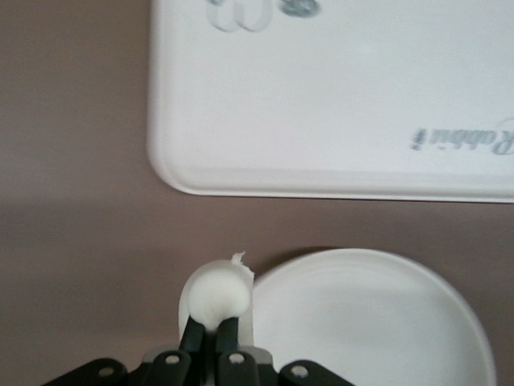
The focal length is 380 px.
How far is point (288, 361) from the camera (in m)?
0.280
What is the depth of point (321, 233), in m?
0.281
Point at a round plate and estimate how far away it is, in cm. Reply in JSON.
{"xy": [369, 314], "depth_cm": 27.8}
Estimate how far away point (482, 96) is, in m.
0.276
